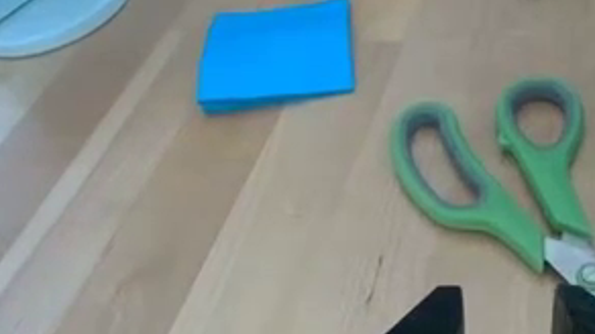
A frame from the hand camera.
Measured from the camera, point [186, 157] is 0.332 m away.
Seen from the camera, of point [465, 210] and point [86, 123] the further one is point [86, 123].
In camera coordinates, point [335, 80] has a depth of 0.335 m.
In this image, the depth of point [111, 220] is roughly 0.318 m.
